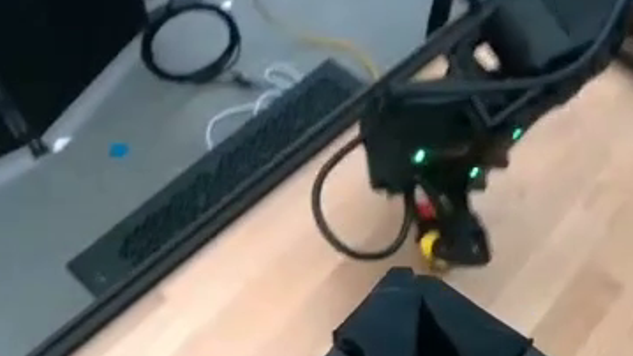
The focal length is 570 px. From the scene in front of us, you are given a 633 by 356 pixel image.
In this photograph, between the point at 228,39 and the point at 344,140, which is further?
the point at 228,39

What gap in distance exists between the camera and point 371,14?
2.057 metres

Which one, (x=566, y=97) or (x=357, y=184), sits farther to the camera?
(x=357, y=184)

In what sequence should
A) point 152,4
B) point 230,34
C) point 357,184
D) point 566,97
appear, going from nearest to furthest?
point 566,97 < point 357,184 < point 230,34 < point 152,4

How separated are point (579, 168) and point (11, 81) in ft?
4.587

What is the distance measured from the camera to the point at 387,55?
1946mm

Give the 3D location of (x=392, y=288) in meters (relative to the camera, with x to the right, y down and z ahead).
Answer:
(0.013, 0.019, 0.098)

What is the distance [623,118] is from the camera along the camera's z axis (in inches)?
27.93

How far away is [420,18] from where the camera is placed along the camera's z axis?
2058 mm

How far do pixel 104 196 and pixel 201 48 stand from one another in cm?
58.7

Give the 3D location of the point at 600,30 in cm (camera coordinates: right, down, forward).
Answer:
(18.4, -9.5, 36.0)

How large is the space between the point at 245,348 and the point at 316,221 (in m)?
0.148

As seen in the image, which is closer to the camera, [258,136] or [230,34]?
[258,136]

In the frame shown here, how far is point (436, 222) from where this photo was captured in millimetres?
502

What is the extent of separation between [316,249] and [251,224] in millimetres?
75

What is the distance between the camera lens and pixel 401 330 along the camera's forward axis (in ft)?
0.259

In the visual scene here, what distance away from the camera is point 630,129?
70.1 cm

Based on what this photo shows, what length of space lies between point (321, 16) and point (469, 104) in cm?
173.1

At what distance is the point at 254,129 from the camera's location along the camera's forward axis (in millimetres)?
1024

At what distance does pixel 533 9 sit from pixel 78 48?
1553 millimetres

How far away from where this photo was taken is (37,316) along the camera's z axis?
1.424m

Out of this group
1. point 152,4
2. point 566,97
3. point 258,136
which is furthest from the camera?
point 152,4

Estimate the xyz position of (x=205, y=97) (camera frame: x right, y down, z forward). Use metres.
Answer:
(-0.338, -0.245, 1.817)
